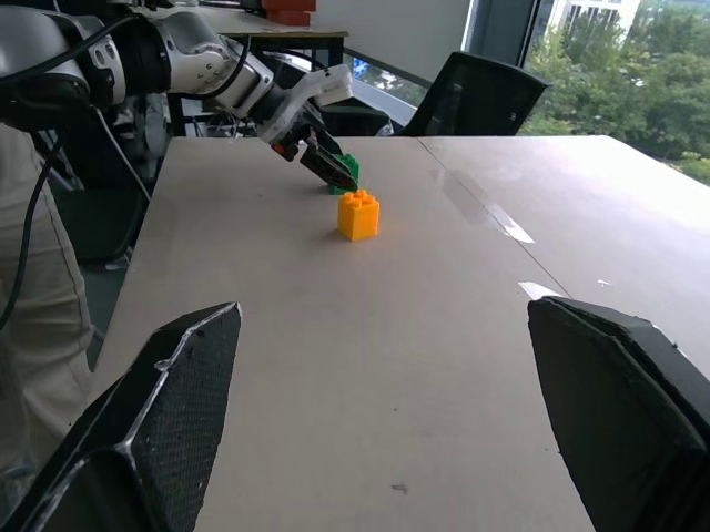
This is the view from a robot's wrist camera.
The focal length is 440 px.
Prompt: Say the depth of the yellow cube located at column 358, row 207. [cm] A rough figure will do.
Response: I'd estimate 44 cm.

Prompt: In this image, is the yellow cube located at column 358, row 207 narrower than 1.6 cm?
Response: no

